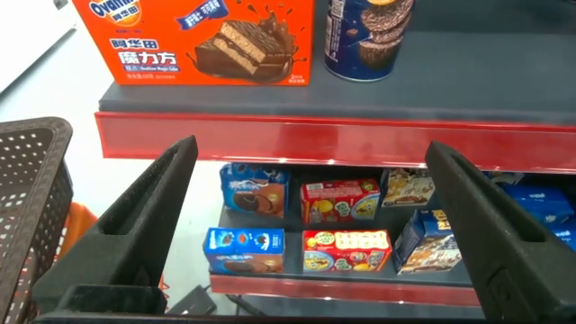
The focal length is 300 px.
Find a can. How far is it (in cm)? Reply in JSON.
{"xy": [366, 22], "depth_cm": 22.1}
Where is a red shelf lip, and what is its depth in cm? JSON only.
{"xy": [507, 147], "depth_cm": 23.3}
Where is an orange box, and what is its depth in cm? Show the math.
Location: (173, 41)
Endpoints: (95, 42), (310, 42)
Span in the image = 310 − 95 = 215 px
Real span ≈ 17.2 cm
Distance = focal length × real span / span in the image = 300 × 17.2 / 215 = 24.0 cm
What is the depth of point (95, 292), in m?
0.062
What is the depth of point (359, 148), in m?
0.240
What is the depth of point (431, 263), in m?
0.509
